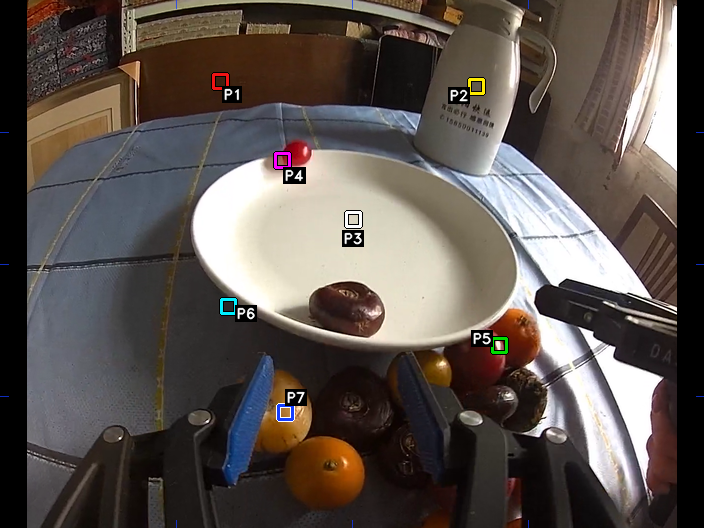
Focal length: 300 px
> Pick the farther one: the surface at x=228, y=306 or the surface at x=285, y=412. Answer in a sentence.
The more distant is the surface at x=228, y=306.
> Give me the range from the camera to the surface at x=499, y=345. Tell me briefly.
16.1 cm from the camera.
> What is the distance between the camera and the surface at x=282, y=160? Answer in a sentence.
It's roughly 28.9 cm from the lens.
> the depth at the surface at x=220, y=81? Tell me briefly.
85.4 cm or so.
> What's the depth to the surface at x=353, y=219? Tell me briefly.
Depth: 27.7 cm.
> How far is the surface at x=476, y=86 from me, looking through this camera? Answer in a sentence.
I'd say 34.8 cm.
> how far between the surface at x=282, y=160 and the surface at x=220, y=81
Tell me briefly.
Around 88.1 cm, point to point.
